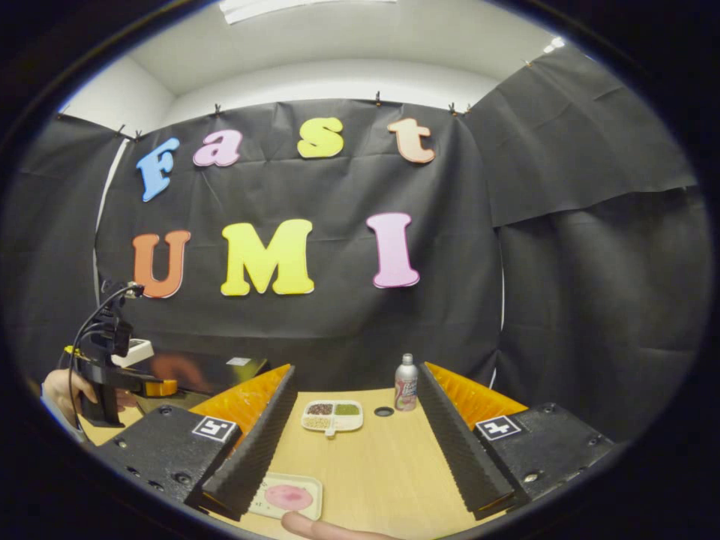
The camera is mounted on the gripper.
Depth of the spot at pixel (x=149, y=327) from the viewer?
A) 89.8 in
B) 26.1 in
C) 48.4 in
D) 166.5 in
B
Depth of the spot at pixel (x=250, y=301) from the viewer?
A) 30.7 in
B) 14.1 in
A
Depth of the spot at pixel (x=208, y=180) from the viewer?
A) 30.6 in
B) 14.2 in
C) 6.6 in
A
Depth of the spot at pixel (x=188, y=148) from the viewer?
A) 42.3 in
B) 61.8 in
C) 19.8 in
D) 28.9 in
D
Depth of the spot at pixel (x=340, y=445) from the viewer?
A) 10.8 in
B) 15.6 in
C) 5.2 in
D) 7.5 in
B
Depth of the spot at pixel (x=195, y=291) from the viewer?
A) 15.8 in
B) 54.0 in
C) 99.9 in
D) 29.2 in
D
